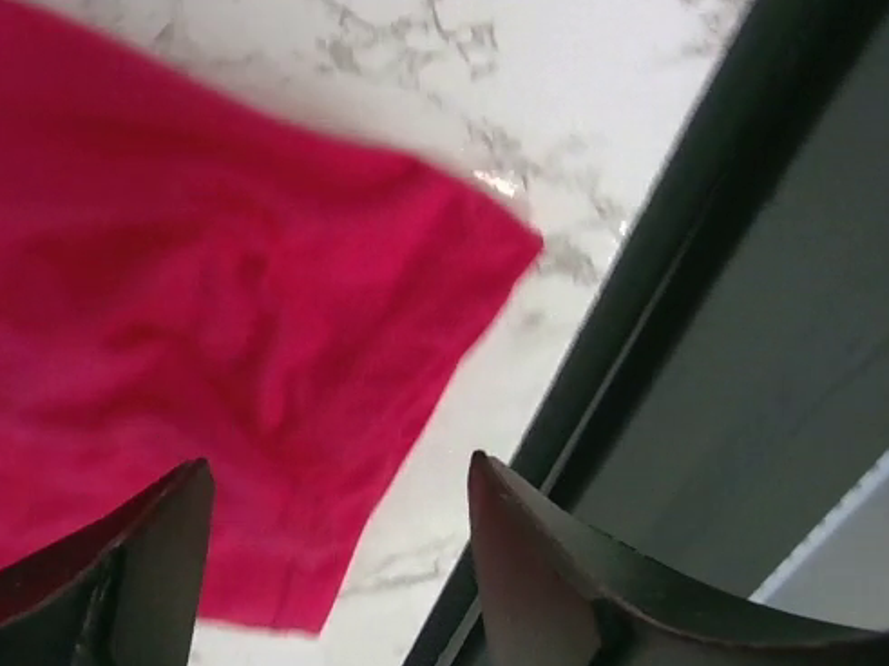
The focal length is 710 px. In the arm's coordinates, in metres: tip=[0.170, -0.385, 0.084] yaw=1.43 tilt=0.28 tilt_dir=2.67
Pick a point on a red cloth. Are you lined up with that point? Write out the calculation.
Red cloth: at (53, 272)
Spot straight below the gripper: (317, 335)
Error right in the picture ≈ -0.062 m
Error up in the picture ≈ 0.028 m
Picture right, in the arm's axes = (cos(yaw), sin(yaw)) = (cos(1.43), sin(1.43)) = (0.140, 0.990)
Picture up, in the arm's axes = (-sin(yaw), cos(yaw)) = (-0.990, 0.140)
Move = error right · picture right + error up · picture up = -0.062 · (0.140, 0.990) + 0.028 · (-0.990, 0.140) = (-0.036, -0.057) m
Goal = tip + move = (0.170, -0.385) + (-0.036, -0.057) = (0.134, -0.442) m
Length of the move = √((-0.036)² + (-0.057)²) = 0.067 m
Lined up (within 0.02 m)? 0.067 ≥ 0.02, so no
